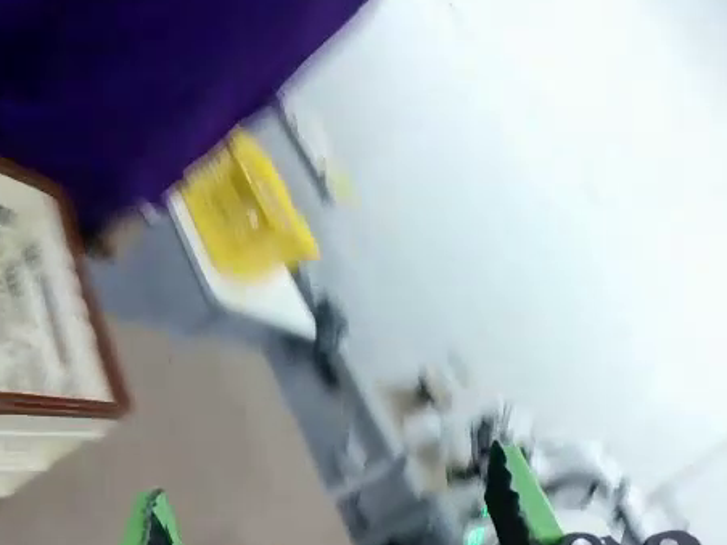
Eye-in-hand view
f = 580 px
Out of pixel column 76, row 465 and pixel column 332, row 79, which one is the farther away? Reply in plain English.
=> Between pixel column 76, row 465 and pixel column 332, row 79, the more distant from the lens is pixel column 332, row 79.
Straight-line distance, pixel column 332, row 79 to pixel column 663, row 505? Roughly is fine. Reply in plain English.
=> The distance separating pixel column 332, row 79 and pixel column 663, row 505 is roughly 4.43 m.
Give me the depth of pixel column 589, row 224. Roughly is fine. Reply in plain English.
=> In this image, the depth of pixel column 589, row 224 is roughly 3.99 m.
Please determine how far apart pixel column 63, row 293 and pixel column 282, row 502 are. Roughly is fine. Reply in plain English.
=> Between pixel column 63, row 293 and pixel column 282, row 502, the distance is 0.65 m.
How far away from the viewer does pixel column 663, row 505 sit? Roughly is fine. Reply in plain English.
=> From the lens, pixel column 663, row 505 is about 3.55 m away.
